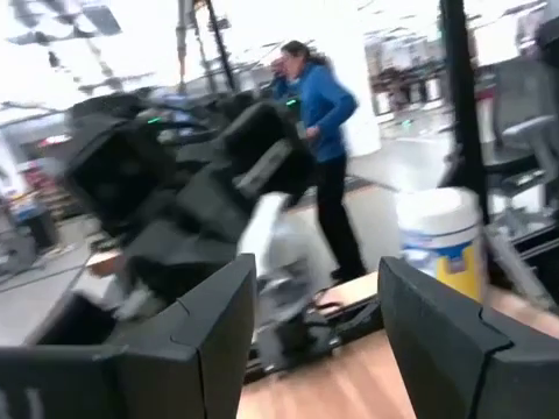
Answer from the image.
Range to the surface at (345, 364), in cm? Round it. 56 centimeters
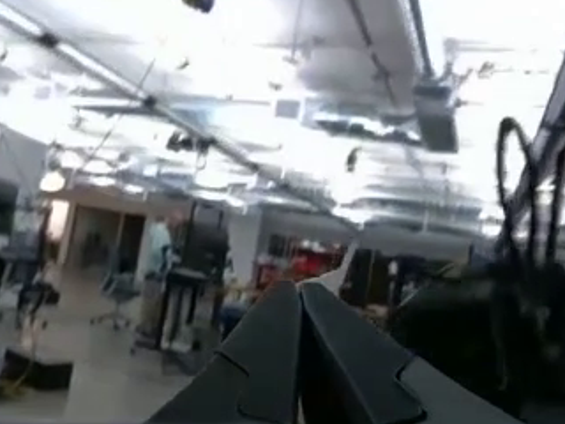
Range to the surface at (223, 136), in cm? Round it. 558 centimeters
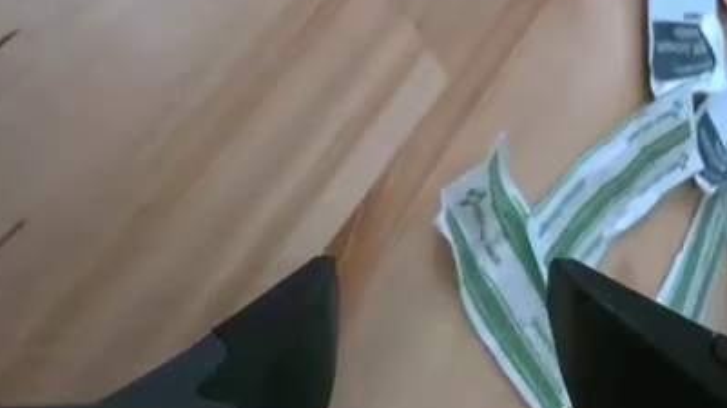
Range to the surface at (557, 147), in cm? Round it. 16 centimeters
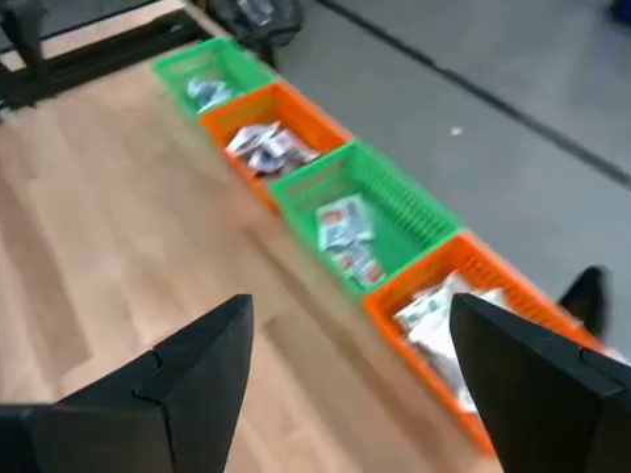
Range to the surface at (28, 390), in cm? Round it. 36 centimeters
